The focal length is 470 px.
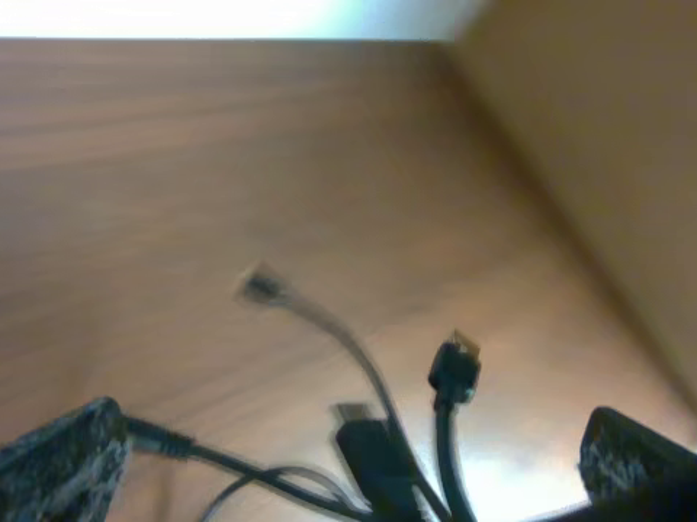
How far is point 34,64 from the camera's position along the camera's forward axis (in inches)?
18.16

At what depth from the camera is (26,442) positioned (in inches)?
2.92

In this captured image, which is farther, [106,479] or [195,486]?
[195,486]

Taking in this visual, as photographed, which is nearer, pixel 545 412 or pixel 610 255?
pixel 545 412

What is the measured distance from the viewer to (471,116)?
81.1 centimetres

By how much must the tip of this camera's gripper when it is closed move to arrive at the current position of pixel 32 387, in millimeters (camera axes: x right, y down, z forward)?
(-228, 57, 247)

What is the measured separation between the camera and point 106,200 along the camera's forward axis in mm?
433

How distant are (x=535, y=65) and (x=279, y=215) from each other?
57.1cm

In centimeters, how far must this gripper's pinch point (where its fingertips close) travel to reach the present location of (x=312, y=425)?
35.1

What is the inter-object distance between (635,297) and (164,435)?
76.2 cm

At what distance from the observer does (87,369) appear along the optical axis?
363 millimetres

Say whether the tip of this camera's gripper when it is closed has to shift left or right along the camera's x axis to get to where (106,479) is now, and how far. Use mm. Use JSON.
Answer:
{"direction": "left", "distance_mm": 47}

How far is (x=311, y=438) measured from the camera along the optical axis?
1.373 feet

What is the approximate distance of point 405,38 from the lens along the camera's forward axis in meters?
0.809

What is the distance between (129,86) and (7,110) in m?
0.117

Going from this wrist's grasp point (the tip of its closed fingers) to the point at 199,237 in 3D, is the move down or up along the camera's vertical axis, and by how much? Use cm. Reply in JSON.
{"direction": "up", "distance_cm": 5.7}

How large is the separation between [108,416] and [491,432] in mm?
499

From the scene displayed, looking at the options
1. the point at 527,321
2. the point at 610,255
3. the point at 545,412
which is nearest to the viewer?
the point at 545,412

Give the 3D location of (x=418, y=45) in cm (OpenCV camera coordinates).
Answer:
(12.7, -38.7, 84.1)

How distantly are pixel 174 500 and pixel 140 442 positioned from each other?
50 mm

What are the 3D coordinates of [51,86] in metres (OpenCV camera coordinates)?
(-0.286, -0.169, 0.460)

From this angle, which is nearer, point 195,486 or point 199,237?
point 195,486

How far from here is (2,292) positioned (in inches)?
14.19

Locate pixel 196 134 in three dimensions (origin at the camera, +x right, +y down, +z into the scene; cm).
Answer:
(-16.4, -13.8, 51.6)

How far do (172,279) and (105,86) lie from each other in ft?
0.737

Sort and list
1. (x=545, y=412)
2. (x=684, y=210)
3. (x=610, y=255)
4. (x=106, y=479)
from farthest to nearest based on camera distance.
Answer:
(x=610, y=255) > (x=684, y=210) > (x=545, y=412) > (x=106, y=479)

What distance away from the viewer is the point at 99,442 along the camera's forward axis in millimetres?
85
